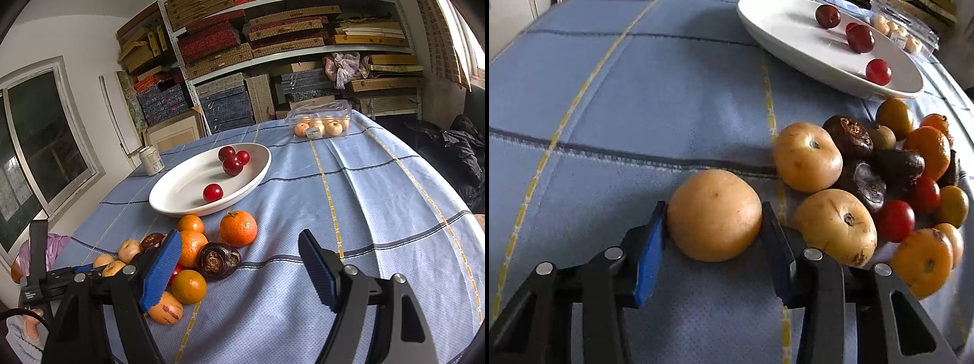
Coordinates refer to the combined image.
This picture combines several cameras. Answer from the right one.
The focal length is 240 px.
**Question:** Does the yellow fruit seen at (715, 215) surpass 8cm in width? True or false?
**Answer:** false

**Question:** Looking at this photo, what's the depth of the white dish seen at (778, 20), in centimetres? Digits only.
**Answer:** 29.8

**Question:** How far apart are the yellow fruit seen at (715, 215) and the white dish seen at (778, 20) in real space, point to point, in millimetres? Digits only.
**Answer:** 299

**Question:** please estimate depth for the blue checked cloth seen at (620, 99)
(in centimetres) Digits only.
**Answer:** 17.7

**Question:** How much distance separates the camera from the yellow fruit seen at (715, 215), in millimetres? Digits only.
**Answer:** 97

